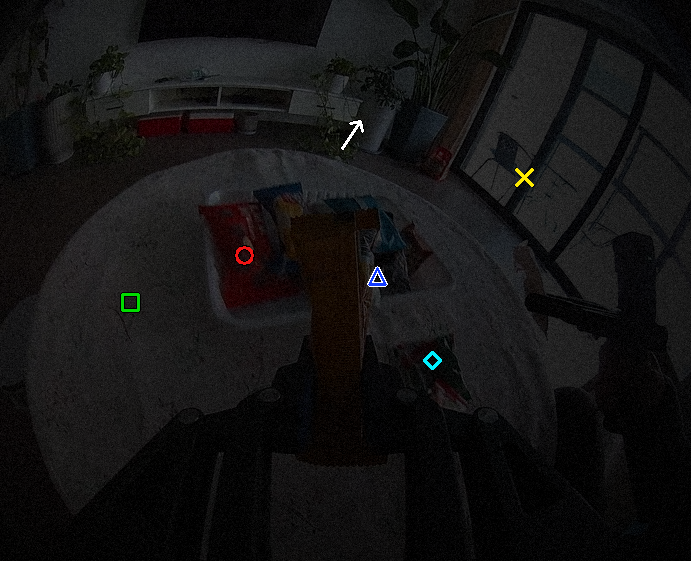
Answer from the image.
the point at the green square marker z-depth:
197 millimeters
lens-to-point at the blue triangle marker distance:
298 millimeters
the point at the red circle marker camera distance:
228 millimeters
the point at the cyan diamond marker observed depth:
237 millimeters
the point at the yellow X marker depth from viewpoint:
1865 millimeters
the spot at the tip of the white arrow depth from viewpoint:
1855 millimeters
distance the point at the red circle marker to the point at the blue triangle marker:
147 millimeters
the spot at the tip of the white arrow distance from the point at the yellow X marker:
1564 millimeters
